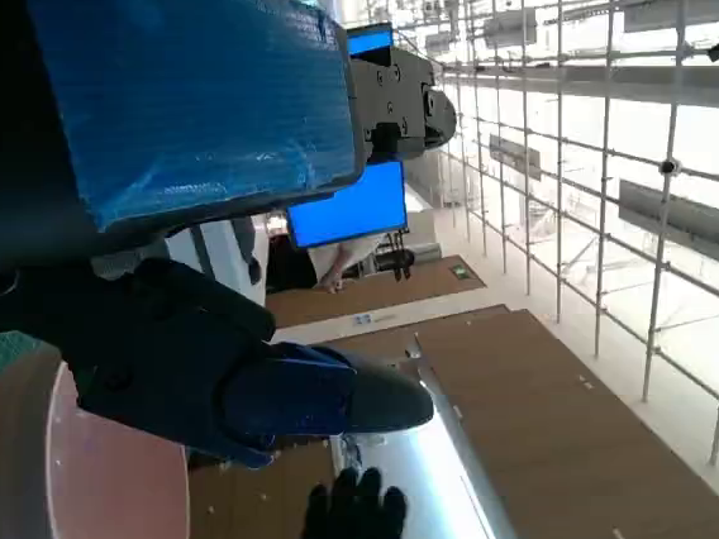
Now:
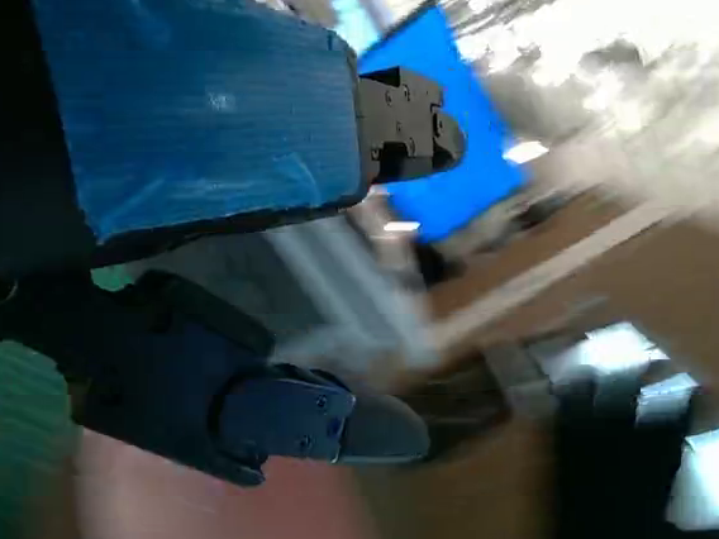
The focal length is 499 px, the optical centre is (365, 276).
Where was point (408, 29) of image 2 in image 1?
[357, 40]
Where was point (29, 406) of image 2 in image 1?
out of view
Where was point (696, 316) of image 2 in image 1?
[500, 395]
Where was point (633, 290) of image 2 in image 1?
[459, 356]
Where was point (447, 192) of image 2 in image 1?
[335, 206]
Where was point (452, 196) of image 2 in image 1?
[339, 212]
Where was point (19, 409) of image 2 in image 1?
out of view
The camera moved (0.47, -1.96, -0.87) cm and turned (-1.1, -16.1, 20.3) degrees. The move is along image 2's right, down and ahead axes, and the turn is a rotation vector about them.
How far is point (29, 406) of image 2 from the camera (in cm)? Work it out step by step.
Same point in image 1: out of view, so can't triangulate
Estimated depth ≈ 27.1 cm
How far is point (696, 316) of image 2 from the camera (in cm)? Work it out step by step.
Same point in image 1: (500, 395)
Lens distortion: small
With the camera's turn undone = (500, 395) rotated by (1.1, 16.1, -20.3) degrees = (702, 313)
Disparity in x = 702 − 696 = 6 px, too small to triangulate
Estimated depth ≈ 265.7 cm
